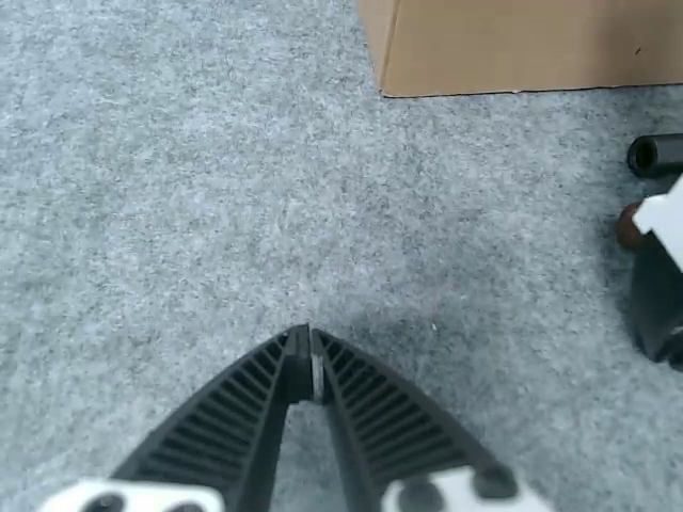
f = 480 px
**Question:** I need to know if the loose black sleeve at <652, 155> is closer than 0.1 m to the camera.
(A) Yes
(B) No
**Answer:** (B) No

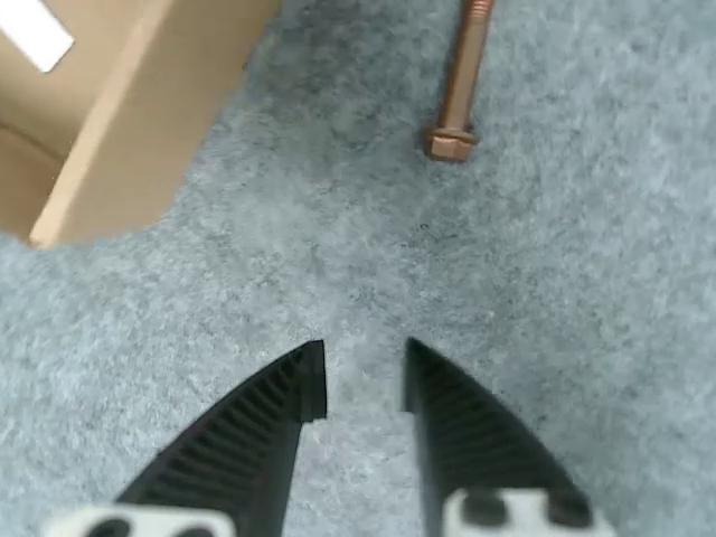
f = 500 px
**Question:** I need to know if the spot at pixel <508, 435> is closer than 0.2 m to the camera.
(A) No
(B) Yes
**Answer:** (B) Yes

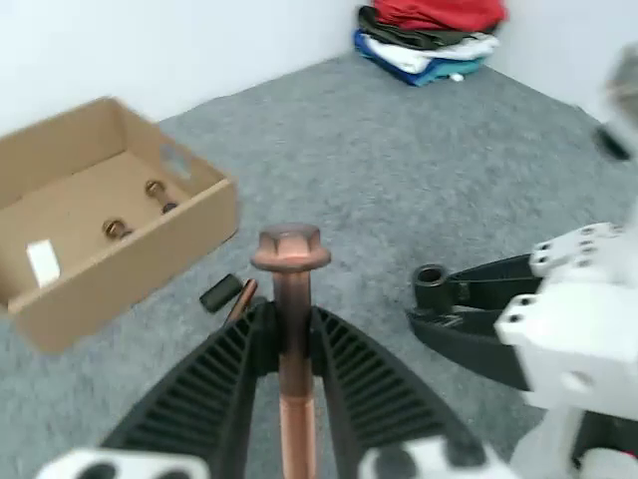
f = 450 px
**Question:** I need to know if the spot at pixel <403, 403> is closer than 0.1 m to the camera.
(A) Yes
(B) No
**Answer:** (A) Yes

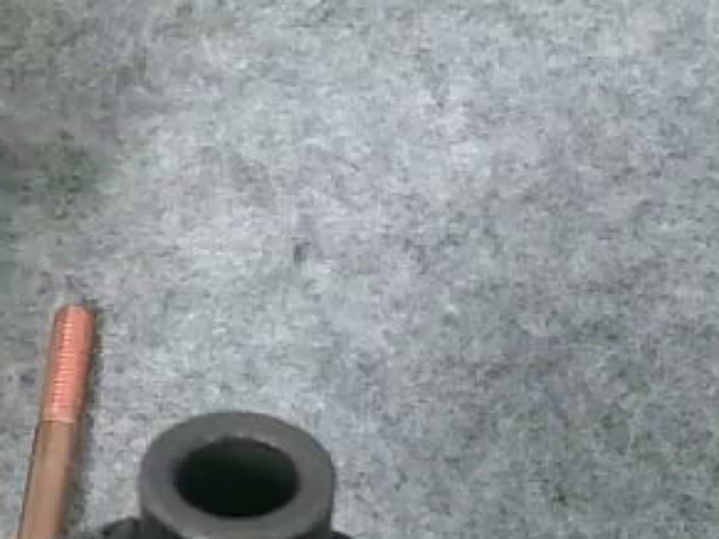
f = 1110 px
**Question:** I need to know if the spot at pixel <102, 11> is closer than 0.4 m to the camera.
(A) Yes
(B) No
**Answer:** (A) Yes

